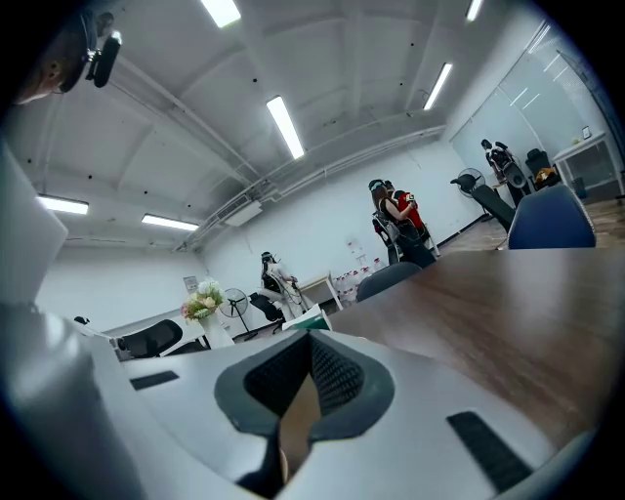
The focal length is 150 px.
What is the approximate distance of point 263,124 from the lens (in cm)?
199.7

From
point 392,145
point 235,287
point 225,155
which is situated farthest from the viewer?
point 235,287

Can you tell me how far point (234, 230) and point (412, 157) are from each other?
5.036 m

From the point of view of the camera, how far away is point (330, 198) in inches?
129.47

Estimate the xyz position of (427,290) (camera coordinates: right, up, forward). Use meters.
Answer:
(0.352, -0.105, 0.383)

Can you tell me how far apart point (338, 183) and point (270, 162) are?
1.622m

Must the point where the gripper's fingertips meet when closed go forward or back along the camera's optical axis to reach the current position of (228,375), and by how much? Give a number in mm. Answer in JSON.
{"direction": "back", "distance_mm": 63}

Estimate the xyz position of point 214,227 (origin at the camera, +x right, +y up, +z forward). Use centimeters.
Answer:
(-238.8, 71.7, 317.8)

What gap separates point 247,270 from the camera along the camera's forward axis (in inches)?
141.61

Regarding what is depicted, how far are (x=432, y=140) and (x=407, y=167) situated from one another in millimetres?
1417

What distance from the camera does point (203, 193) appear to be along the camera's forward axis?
101.59 inches

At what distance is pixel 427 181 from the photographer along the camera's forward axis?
2.850 metres

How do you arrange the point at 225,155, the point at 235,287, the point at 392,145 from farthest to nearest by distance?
1. the point at 235,287
2. the point at 392,145
3. the point at 225,155

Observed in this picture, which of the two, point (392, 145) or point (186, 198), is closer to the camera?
point (186, 198)

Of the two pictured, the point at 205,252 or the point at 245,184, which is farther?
the point at 205,252

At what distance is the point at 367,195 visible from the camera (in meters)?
3.131

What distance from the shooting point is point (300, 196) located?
341.7cm

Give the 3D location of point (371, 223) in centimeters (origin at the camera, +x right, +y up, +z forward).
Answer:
(129.8, 73.5, 308.8)

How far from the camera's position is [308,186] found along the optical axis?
3.386m

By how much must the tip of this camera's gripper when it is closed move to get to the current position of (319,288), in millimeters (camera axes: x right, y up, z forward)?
(169, -673, 3184)

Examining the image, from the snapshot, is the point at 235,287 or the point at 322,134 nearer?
the point at 322,134

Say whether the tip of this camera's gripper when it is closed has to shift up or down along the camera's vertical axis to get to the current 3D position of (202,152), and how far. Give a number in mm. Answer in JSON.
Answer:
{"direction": "up", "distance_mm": 1653}

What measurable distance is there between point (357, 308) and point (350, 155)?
324.3 centimetres

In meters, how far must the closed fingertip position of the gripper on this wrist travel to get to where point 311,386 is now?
0.264

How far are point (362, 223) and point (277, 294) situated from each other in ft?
7.540

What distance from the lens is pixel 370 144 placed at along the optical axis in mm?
2829

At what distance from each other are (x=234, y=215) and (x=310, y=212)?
1.704m
